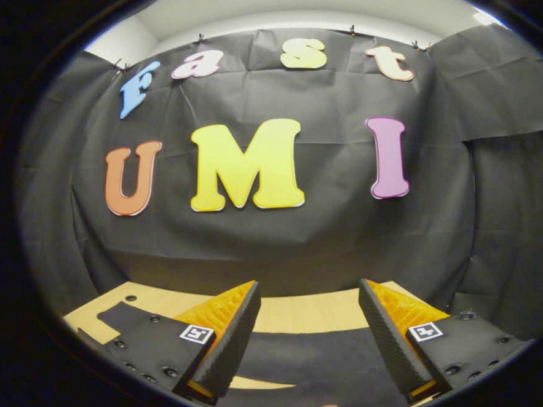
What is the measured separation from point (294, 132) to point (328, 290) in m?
0.618

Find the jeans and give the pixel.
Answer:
(307, 358)

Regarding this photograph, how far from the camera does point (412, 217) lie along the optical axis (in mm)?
577

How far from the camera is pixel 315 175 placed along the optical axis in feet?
1.875

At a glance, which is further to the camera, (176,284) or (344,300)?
(176,284)

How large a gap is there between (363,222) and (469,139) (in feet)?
2.265

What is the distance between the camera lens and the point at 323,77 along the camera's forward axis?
0.616 meters

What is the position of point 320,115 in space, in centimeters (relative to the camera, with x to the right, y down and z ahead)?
(15.5, -34.1, 59.2)

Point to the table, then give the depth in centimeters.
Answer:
(307, 315), 48.8 centimeters

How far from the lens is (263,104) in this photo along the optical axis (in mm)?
612

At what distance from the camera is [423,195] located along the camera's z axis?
0.567 meters

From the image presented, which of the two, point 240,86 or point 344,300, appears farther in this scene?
point 240,86

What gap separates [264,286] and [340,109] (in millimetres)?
744

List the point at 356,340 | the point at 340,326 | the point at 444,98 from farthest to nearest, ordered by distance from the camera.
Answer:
the point at 444,98
the point at 340,326
the point at 356,340

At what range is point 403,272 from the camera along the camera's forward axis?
0.597m

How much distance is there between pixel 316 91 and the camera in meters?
0.610

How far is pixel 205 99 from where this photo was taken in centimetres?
62.1

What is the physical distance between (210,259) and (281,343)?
369 millimetres

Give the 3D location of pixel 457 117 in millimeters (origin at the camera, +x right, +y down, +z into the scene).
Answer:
(797, -450, 500)
